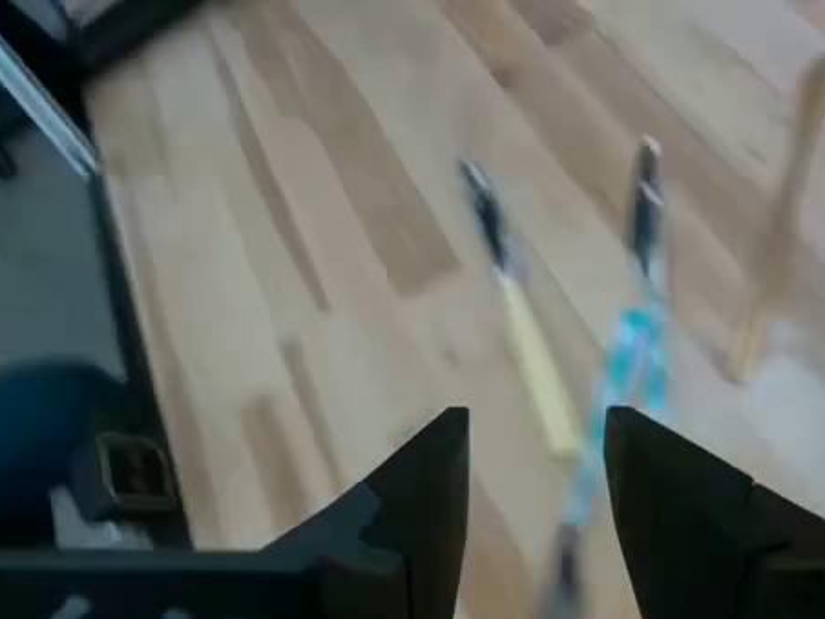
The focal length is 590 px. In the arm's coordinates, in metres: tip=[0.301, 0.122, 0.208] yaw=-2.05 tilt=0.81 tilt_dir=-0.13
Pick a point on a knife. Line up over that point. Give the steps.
Knife: pixel (530, 356)
Going straight down, the gripper lands at: (651, 521)
Gap right in the picture ≈ -0.058 m
Gap up in the picture ≈ 0.093 m
Picture right, in the arm's axes = (cos(yaw), sin(yaw)) = (cos(-2.05), sin(-2.05)) = (-0.461, -0.887)
Picture up, in the arm's axes = (-sin(yaw), cos(yaw)) = (0.887, -0.461)
Move = gap right × picture right + gap up × picture up = -0.058 × (-0.461, -0.887) + 0.093 × (0.887, -0.461) = (0.109, 0.009) m
Target = tip + move = (0.301, 0.122) + (0.109, 0.009) = (0.410, 0.131) m
Distance to move = √(0.109² + 0.009²) = 0.109 m
Already lined up (within 0.02 m)? 0.109 ≥ 0.02, so no
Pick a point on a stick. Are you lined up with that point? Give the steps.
Stick: pixel (780, 205)
Going straight down, the gripper lands at: (651, 521)
Gap right in the picture ≈ 0.088 m
Gap up in the picture ≈ 0.166 m
Picture right, in the arm's axes = (cos(yaw), sin(yaw)) = (cos(-2.05), sin(-2.05)) = (-0.461, -0.887)
Picture up, in the arm's axes = (-sin(yaw), cos(yaw)) = (0.887, -0.461)
Move = gap right × picture right + gap up × picture up = 0.088 × (-0.461, -0.887) + 0.166 × (0.887, -0.461) = (0.107, -0.155) m
Target = tip + move = (0.301, 0.122) + (0.107, -0.155) = (0.408, -0.033) m
Distance to move = √(0.107² + (-0.155)²) = 0.188 m
Lined up (within 0.02 m)? 0.188 ≥ 0.02, so no
